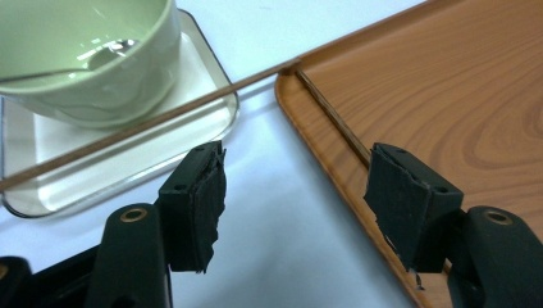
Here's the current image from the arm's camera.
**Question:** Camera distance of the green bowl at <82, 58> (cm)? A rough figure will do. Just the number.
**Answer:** 21

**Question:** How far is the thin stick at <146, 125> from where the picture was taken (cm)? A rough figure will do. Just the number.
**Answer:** 17

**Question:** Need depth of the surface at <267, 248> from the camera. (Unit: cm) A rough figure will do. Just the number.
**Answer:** 15

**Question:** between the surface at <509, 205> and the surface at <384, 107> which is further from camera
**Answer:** surface at <384, 107>

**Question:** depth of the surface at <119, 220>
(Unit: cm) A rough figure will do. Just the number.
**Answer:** 7

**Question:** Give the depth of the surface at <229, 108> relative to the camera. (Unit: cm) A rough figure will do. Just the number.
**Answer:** 20

